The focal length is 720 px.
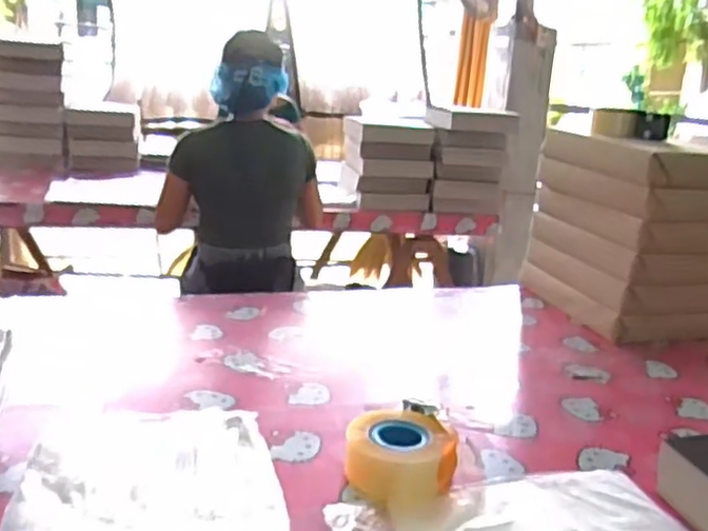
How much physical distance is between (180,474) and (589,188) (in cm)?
100.3

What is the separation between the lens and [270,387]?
1086 millimetres

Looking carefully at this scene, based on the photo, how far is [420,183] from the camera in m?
2.491

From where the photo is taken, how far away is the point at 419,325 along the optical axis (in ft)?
4.732

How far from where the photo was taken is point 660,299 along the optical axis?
1.326 metres

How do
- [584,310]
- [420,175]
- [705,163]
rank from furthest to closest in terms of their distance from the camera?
[420,175] → [584,310] → [705,163]

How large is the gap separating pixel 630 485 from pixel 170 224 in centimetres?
145.0

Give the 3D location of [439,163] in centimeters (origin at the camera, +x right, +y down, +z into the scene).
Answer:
(29.7, -35.2, 246.8)

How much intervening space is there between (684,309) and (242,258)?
3.689 feet

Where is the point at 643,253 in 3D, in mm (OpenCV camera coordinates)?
(534, -22, 1300)

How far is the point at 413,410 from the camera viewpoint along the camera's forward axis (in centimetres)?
91.7

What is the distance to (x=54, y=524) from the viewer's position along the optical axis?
0.697 meters

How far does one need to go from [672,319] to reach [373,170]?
4.260ft

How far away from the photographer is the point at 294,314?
141.8cm

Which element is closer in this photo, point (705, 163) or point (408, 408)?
point (408, 408)

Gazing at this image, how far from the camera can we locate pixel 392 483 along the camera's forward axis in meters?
0.818

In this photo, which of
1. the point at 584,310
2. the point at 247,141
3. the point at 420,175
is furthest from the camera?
the point at 420,175

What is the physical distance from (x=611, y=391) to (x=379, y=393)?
377mm

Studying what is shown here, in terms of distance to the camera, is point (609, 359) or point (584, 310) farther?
point (584, 310)

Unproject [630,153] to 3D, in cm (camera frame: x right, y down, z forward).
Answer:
(50.5, -20.5, 128.7)

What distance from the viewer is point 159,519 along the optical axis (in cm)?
70.4

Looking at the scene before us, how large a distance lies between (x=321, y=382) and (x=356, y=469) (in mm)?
280

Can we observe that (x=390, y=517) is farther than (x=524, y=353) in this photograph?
No
